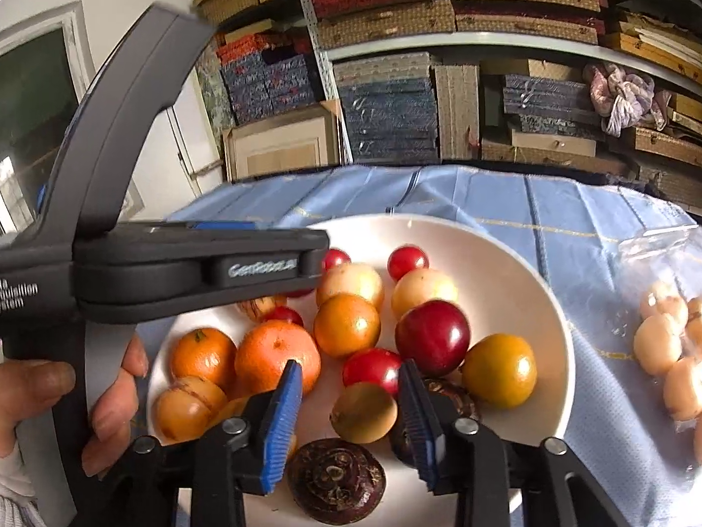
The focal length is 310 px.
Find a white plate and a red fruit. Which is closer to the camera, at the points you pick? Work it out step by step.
White plate: at (503, 294), depth ≈ 17.8 cm
Red fruit: at (432, 335), depth ≈ 14.1 cm
Depths: 14.1 < 17.8
Closer to the camera: red fruit
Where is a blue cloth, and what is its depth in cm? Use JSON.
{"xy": [567, 227], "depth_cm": 25.9}
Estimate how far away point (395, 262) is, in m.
0.213
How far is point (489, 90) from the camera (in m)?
0.913
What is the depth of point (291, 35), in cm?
116.2
